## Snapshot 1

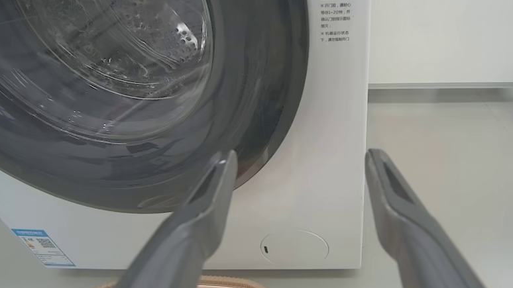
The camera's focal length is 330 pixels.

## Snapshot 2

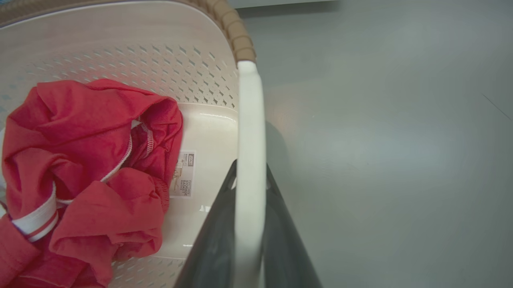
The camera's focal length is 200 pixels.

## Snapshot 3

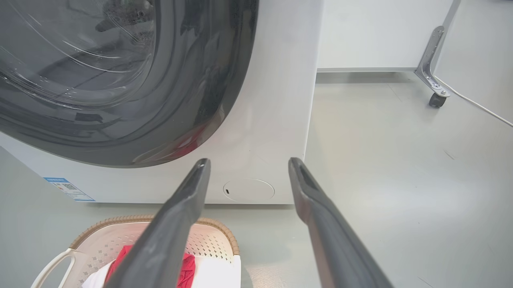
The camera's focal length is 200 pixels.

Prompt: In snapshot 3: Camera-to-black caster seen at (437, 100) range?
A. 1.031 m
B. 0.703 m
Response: B

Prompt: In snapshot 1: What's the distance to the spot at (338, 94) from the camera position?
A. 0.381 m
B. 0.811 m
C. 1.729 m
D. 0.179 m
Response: A

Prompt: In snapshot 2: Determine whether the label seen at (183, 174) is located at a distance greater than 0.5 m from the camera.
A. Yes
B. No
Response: B

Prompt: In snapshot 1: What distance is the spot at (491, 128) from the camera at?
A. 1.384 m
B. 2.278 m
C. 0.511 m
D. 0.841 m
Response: D

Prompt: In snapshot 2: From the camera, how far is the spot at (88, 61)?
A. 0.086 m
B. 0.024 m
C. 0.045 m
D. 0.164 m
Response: D

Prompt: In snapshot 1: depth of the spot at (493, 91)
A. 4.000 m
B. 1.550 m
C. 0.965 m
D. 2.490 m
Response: C

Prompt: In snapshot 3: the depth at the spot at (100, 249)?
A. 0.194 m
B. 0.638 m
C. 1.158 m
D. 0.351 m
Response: D

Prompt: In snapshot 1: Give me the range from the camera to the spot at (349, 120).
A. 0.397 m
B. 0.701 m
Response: A

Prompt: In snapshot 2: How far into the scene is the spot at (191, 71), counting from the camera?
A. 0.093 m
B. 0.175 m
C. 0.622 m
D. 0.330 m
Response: B

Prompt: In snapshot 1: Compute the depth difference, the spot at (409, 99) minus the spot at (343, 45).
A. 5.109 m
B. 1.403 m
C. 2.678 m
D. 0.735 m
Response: D

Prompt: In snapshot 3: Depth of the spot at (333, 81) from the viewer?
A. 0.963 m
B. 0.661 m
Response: A

